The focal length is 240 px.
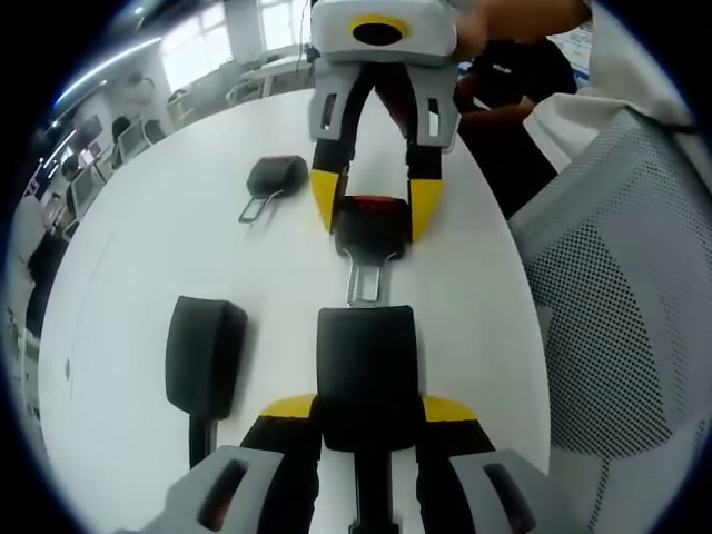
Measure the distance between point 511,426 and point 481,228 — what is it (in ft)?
0.51

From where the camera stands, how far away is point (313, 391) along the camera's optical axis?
0.12m

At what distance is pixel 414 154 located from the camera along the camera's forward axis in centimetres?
13.1

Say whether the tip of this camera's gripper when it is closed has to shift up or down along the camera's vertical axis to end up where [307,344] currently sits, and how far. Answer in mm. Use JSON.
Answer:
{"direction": "up", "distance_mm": 21}

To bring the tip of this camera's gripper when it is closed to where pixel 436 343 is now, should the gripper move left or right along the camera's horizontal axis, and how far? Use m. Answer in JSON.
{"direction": "right", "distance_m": 0.040}

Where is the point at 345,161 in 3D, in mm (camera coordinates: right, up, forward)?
(-13, 81, 143)

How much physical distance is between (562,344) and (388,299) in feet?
0.49

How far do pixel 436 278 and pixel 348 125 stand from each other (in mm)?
123

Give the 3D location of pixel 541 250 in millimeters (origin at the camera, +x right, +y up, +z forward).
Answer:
(153, 28, 161)

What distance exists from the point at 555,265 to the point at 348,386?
184mm

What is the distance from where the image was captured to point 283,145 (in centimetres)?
24.9

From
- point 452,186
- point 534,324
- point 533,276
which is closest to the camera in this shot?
point 534,324

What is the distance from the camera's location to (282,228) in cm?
17.9

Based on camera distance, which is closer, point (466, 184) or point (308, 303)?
point (308, 303)

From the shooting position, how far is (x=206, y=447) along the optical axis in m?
0.10

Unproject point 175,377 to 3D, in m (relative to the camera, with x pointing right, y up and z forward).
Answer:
(-0.113, -0.056, 0.097)

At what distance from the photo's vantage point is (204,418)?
3.80 inches

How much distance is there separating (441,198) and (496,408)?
0.17m

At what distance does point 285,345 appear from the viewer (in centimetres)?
13.6

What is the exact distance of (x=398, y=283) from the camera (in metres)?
0.15

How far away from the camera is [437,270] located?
0.524 feet

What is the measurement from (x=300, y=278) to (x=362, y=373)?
85 mm

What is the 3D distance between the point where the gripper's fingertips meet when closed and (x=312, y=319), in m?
0.06

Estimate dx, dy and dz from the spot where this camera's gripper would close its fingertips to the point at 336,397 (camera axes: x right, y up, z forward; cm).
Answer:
(-1.6, 0.9, -2.3)

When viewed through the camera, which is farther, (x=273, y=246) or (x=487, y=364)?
(x=273, y=246)

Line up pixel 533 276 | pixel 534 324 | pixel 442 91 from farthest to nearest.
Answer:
pixel 533 276
pixel 534 324
pixel 442 91

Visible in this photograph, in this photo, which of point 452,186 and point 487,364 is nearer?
point 487,364
